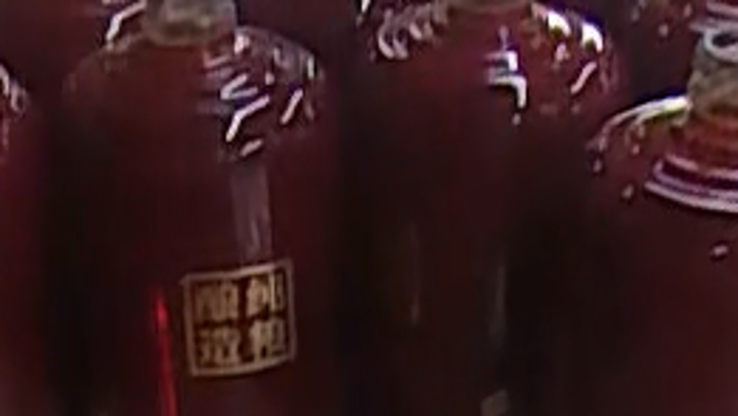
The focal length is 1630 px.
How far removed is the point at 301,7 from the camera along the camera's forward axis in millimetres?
575

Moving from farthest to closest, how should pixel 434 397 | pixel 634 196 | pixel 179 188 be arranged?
1. pixel 434 397
2. pixel 179 188
3. pixel 634 196

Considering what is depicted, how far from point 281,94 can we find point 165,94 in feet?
0.11

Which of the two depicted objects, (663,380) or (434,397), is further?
(434,397)

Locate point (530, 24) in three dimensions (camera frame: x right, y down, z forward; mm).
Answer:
(48, -54, 483)

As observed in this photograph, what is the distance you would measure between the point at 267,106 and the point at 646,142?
4.15 inches

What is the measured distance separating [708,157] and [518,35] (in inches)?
3.80

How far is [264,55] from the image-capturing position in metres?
0.48

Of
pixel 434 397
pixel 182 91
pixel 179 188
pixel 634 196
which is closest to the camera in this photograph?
pixel 634 196

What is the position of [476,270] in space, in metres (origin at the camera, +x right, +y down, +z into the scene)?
(0.035, 0.020, 0.526)

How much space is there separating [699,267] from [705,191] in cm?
2.1

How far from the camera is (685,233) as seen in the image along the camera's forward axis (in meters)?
0.40

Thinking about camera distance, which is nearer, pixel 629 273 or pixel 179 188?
pixel 629 273

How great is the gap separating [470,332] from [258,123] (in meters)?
0.13

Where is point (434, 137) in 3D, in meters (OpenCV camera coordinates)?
(0.019, -0.021, 0.476)

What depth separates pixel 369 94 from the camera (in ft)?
1.49

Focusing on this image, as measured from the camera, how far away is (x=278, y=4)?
0.57 meters

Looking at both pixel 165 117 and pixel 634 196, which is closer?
pixel 634 196

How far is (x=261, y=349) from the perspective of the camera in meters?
0.46

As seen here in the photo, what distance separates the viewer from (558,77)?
0.48 m

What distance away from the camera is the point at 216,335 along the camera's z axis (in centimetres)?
45.2

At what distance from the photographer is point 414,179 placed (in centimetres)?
48.9

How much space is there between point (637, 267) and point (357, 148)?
9.4 centimetres
